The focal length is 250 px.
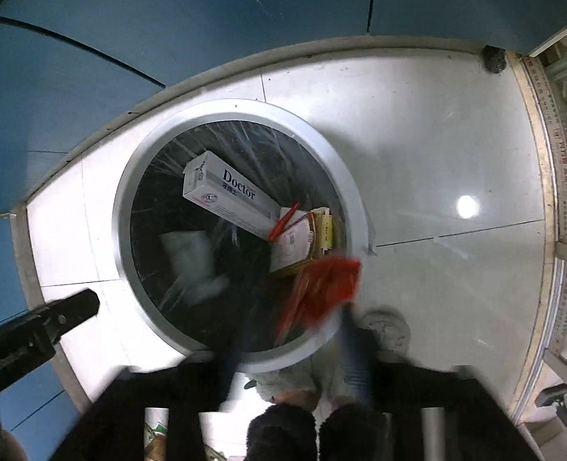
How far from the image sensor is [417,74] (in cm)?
29.4

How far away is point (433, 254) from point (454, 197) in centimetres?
9.0

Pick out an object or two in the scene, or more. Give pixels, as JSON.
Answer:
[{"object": "round white-rimmed trash bin", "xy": [140, 195]}]

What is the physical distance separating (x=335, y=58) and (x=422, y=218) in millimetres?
271

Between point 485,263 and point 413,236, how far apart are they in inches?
5.43

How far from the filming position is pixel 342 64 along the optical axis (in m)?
0.314

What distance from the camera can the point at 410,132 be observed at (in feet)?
1.008

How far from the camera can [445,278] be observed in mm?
312

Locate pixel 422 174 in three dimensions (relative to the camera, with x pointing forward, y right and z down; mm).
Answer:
(310, 193, -81)

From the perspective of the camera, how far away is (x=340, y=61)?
314 millimetres

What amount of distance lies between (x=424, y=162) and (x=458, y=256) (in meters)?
0.146

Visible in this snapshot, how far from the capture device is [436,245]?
311 millimetres

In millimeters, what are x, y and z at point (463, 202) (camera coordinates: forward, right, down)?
(299, 261, -45)

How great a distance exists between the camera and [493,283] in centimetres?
29.3

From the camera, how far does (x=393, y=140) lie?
314 mm
